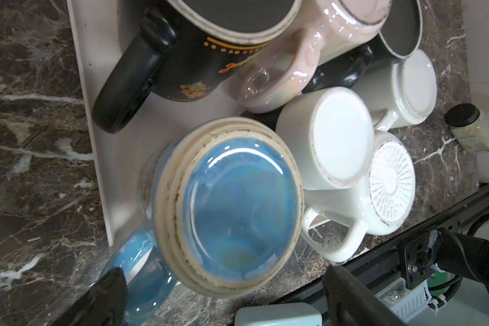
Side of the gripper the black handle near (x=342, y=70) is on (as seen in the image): right
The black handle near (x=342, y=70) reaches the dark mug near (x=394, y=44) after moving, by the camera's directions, 0.044 m right, 0.020 m up and 0.005 m back.
